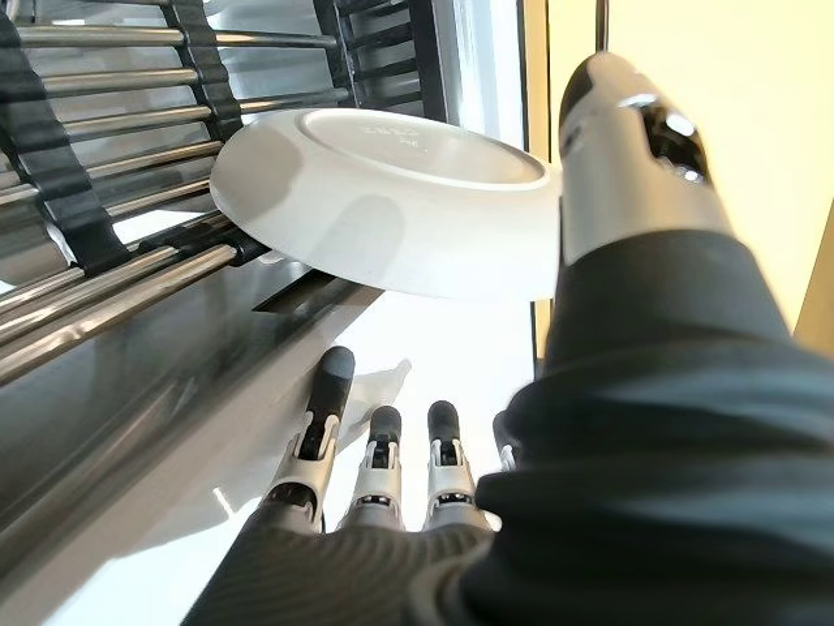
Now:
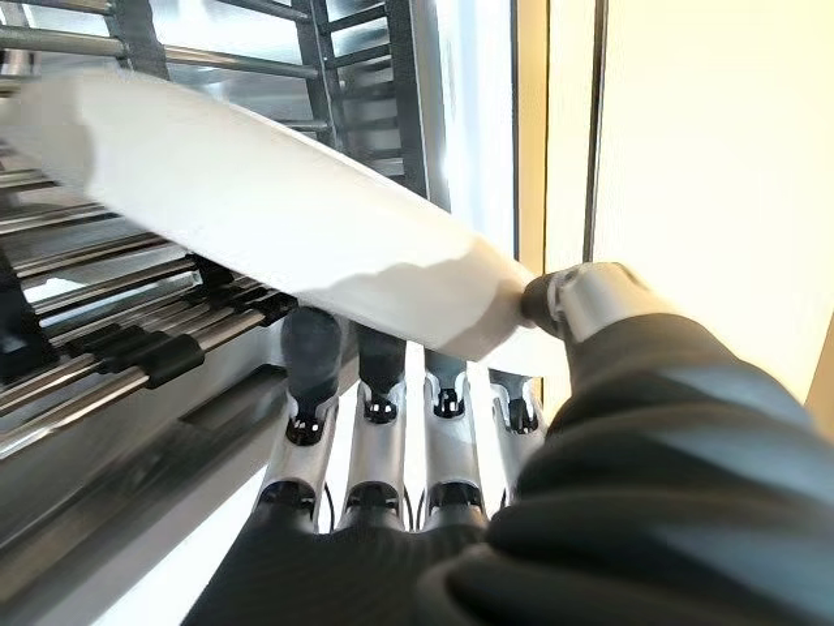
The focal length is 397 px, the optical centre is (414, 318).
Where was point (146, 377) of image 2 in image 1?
[233, 253]
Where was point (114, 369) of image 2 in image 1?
[195, 253]
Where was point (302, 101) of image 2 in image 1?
[311, 20]
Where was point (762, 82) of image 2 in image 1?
out of view
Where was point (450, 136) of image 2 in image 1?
[462, 43]
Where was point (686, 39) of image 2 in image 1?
out of view
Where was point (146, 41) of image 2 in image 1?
out of view
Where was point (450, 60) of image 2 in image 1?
out of view
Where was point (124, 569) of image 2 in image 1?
[248, 399]
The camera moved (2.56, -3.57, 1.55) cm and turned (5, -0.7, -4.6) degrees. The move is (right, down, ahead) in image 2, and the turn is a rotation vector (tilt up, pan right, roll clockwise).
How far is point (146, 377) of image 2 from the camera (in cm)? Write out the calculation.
Match in image 1: (233, 253)
Lens distortion: small
Without the rotation = (233, 253) rotated by (-5, 0.7, 4.6) degrees = (245, 275)
Parallax in y = 275 - 377 = -102 px
Pixels from centre = 275 - 318 = -43 px
Depth = (focal length × move down - pixels from centre × move ahead) / parallax = (397 × (-3.57) - (-43) × 1.55) / (-102) = (-1417.29 - (-66.65)) / (-102) = -1350.64 / (-102) = 13.2 cm
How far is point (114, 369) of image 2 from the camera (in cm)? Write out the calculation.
Match in image 1: (195, 253)
Lens distortion: small
Without the rotation = (195, 253) rotated by (-5, 0.7, 4.6) degrees = (208, 272)
Parallax in y = 272 - 369 = -97 px
Pixels from centre = 272 - 318 = -46 px
Depth = (focal length × move down - pixels from centre × move ahead) / parallax = (397 × (-3.57) - (-46) × 1.55) / (-97) = (-1417.29 - (-71.3)) / (-97) = -1345.99 / (-97) = 13.9 cm
